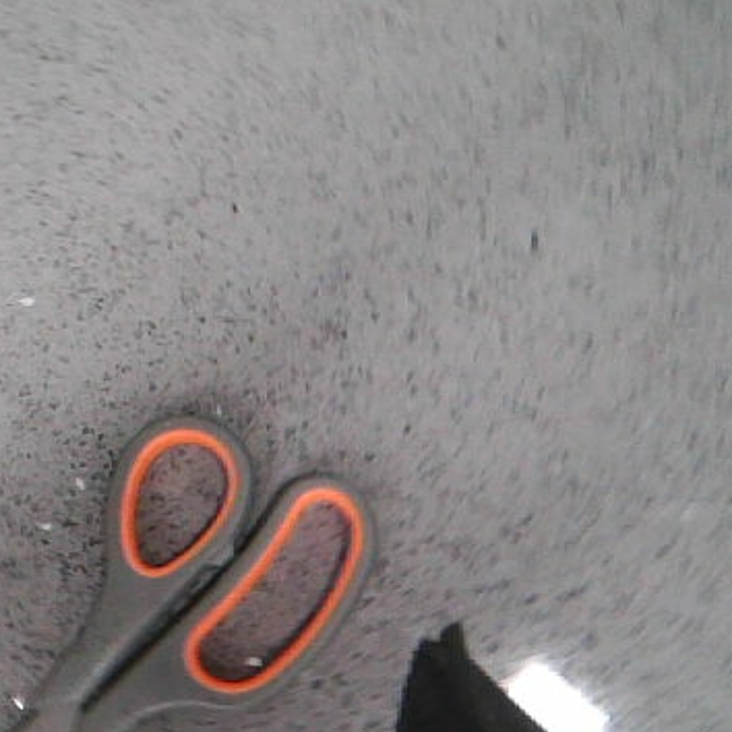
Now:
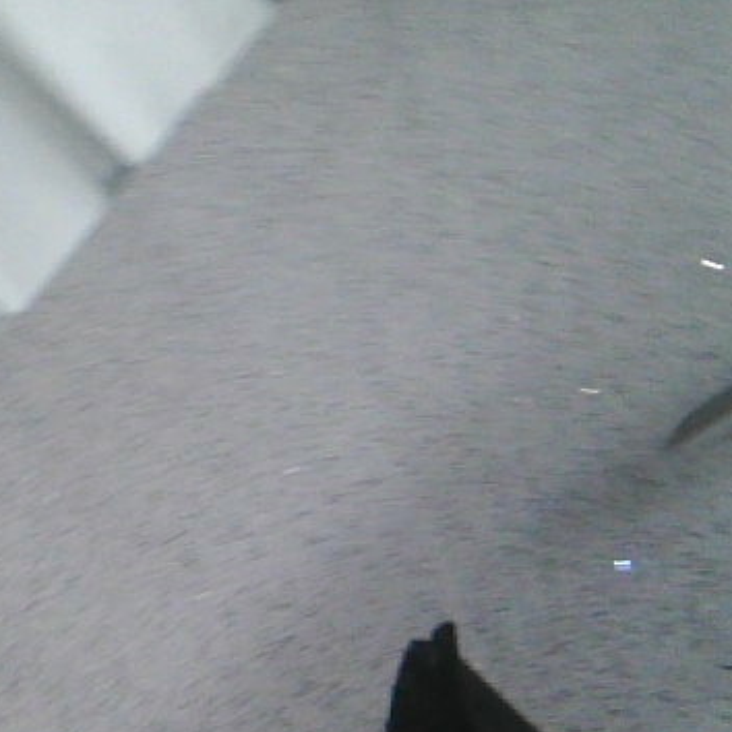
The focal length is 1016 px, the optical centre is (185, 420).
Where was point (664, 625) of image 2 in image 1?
[534, 106]
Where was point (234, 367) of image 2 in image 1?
out of view
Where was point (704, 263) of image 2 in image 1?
out of view
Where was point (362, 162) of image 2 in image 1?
out of view
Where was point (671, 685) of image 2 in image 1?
[532, 171]
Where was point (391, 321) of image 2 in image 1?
out of view
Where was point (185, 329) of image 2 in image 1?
out of view
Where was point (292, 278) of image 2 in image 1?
out of view
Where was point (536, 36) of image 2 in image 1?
out of view
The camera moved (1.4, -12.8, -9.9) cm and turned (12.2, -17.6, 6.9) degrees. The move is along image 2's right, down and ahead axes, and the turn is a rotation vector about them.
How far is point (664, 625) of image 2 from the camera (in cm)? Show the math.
In image 1: (534, 106)
Lens distortion: small
With the camera's turn undone = (534, 106) rotated by (-12.2, 17.6, -6.9) degrees = (873, 237)
Shift in y = 237 - 625 = -388 px
Pixels from centre = 237 - 420 = -183 px
Depth = (focal length × move down - pixels from centre × move ahead) / shift = (1016 × (-12.8) - (-183) × (-9.9)) / (-388) = (-13004.8 - 1811.7) / (-388) = -14816.5 / (-388) = 38.2 cm
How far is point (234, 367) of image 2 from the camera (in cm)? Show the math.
In image 1: out of view, so can't triangulate
Estimated depth ≈ 51.0 cm
